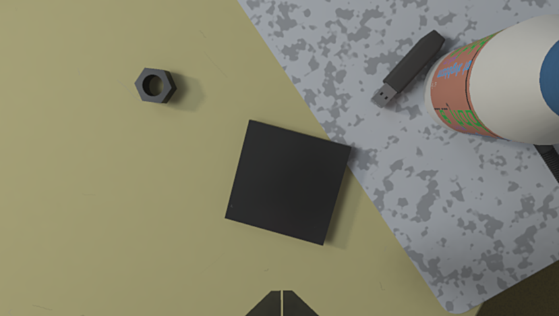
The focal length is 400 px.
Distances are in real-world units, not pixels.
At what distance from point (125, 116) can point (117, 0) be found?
69 mm

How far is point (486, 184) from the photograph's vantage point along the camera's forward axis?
0.757 feet

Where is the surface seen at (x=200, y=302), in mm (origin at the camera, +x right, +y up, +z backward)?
(-51, -92, -255)

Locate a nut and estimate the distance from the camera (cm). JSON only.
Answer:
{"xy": [145, 83], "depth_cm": 23.5}

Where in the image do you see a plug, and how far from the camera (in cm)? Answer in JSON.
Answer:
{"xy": [409, 67], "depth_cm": 21.5}

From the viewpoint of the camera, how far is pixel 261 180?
234 millimetres

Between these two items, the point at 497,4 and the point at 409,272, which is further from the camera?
the point at 409,272

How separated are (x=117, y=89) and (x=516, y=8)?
0.764 ft

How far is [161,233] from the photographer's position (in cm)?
25.1

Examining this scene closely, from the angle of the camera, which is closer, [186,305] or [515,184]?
[515,184]

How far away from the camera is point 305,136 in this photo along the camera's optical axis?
0.752ft

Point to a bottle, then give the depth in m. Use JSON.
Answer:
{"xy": [501, 85], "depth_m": 0.141}

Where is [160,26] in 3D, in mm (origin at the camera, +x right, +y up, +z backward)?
(-70, 78, -236)

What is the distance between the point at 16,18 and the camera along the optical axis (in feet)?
0.796

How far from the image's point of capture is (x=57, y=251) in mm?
259

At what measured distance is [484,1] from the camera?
0.219 m

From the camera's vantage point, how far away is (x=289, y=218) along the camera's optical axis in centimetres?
23.6

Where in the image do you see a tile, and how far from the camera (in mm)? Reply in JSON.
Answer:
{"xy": [287, 182], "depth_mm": 233}

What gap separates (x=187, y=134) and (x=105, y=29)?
0.079 metres

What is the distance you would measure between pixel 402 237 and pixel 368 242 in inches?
0.80
